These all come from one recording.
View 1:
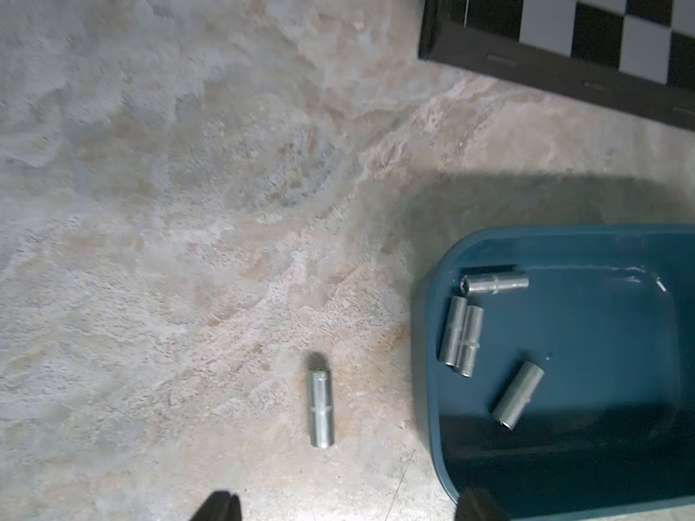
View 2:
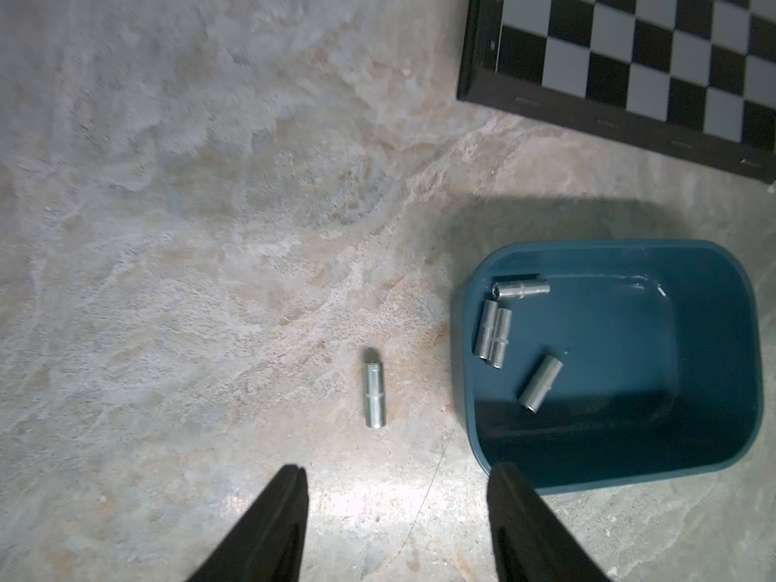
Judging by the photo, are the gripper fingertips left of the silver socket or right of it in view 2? left
